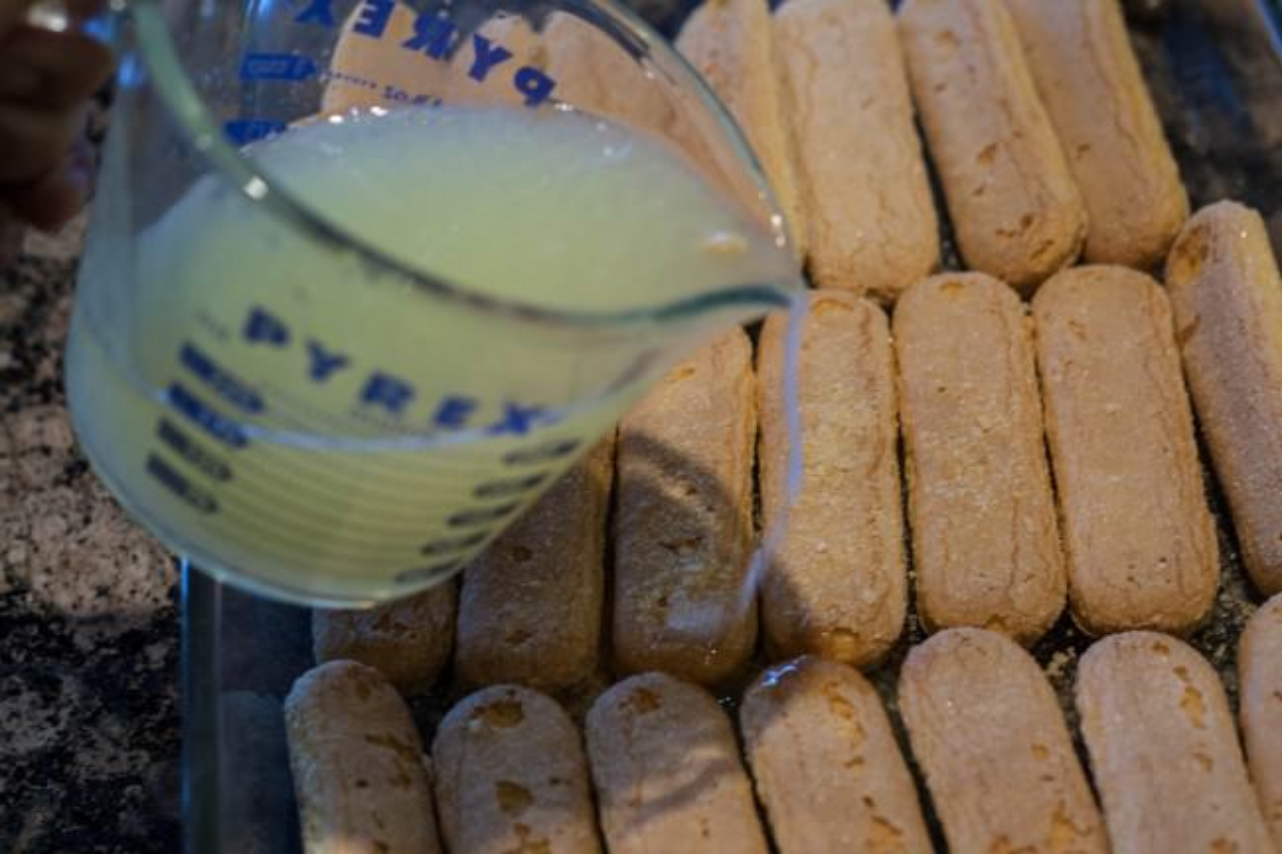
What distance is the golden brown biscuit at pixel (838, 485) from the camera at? It's about 56.6 centimetres away.
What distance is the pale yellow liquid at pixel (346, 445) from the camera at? It's about 41.7 centimetres away.
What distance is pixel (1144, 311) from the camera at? It's about 60.2 centimetres away.
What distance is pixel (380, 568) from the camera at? It's about 45.2 centimetres away.
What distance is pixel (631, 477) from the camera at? It's about 56.8 centimetres away.
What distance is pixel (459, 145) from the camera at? It's about 45.8 centimetres away.
